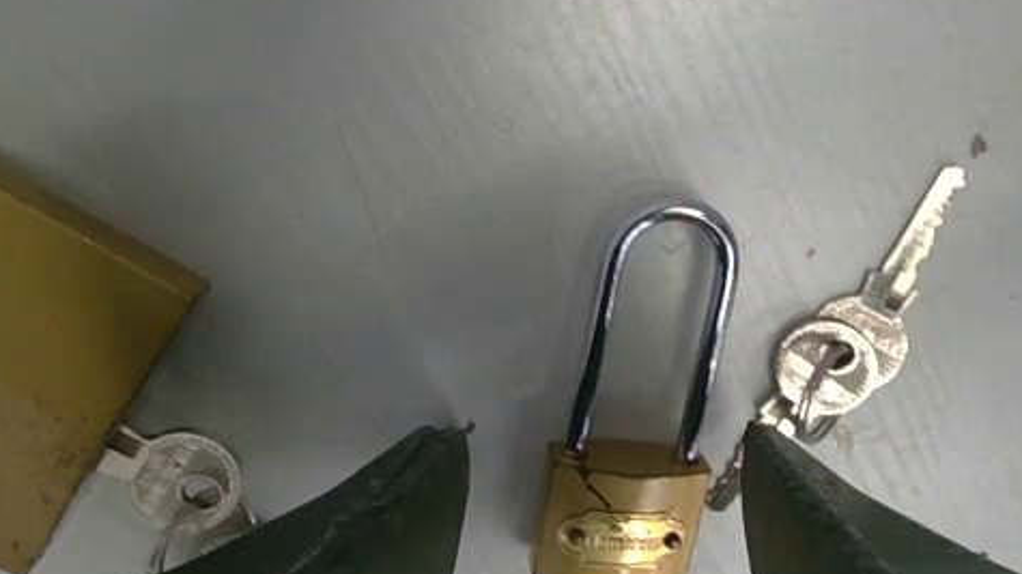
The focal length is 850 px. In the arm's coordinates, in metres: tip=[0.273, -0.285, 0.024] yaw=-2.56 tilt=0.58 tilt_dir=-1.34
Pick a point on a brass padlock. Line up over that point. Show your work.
Brass padlock: at (627, 501)
Spot straight below the gripper: (596, 440)
Error right in the image ≈ 0.004 m
Error up in the image ≈ -0.010 m
Image right, in the arm's axes = (cos(yaw), sin(yaw)) = (cos(-2.56), sin(-2.56)) = (-0.836, -0.549)
Image up, in the arm's axes = (-sin(yaw), cos(yaw)) = (0.549, -0.836)
Move = error right × image right + error up × image up = 0.004 × (-0.836, -0.549) + (-0.010) × (0.549, -0.836) = (-0.009, 0.006) m
Goal = tip + move = (0.273, -0.285) + (-0.009, 0.006) = (0.264, -0.279) m
Length of the move = √((-0.009)² + 0.006²) = 0.011 m
Lined up already (within 0.02 m)? 0.011 < 0.02, so yes
